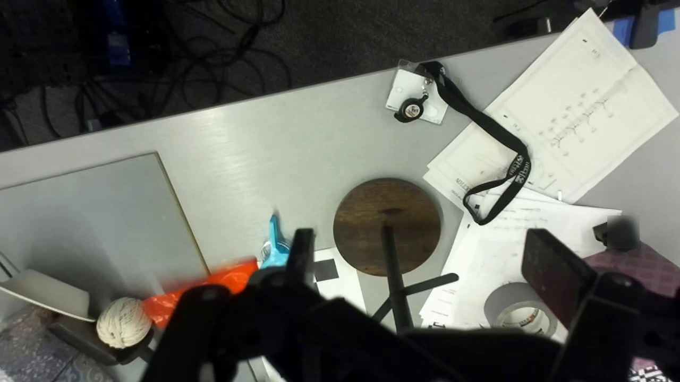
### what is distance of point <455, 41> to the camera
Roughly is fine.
123 centimetres

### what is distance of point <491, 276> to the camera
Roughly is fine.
66 centimetres

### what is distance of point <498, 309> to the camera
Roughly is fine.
64 centimetres

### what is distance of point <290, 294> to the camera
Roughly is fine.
11 centimetres

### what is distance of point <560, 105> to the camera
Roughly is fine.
55 centimetres

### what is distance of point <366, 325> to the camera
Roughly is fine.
9 centimetres

